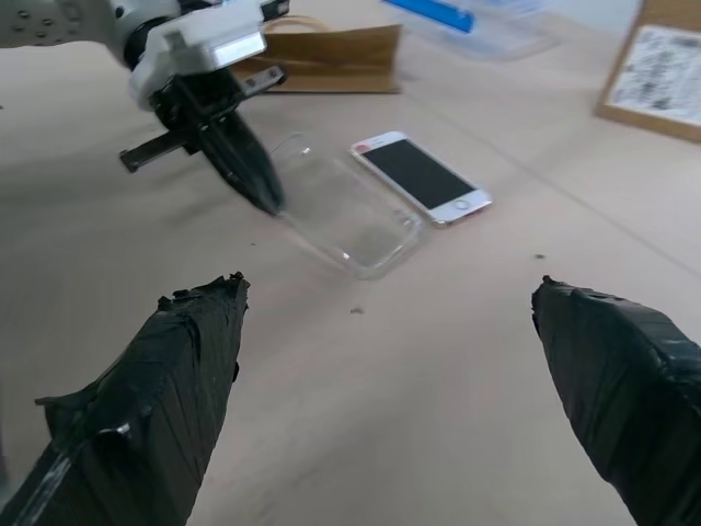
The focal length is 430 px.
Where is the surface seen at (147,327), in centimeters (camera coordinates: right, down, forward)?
(-3.4, 1.1, 7.4)

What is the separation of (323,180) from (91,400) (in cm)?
29.2

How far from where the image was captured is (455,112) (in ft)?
1.40

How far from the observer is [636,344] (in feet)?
0.22

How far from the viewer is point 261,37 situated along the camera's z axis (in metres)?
0.21

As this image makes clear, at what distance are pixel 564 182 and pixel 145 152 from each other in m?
0.31

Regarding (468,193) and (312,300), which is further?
(468,193)

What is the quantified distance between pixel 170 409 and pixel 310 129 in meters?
0.36

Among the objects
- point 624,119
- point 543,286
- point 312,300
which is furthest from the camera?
point 624,119

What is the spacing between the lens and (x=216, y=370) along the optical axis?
0.08 meters

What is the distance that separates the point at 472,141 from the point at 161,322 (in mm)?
363

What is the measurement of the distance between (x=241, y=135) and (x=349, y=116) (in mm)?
168

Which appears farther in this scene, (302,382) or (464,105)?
(464,105)

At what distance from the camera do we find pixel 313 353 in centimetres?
23.2

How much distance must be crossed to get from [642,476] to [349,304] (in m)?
0.19

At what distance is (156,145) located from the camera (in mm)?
276

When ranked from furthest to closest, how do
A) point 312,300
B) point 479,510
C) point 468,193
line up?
point 468,193 > point 312,300 > point 479,510

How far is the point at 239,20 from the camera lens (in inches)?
8.07

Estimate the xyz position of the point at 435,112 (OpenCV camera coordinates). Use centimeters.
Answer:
(8.9, -14.8, 42.4)

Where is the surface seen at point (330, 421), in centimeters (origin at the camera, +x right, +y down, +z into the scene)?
(-0.7, 7.6, 20.5)

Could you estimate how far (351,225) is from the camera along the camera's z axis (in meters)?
0.30

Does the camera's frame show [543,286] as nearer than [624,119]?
Yes

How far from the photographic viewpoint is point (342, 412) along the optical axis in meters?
0.21
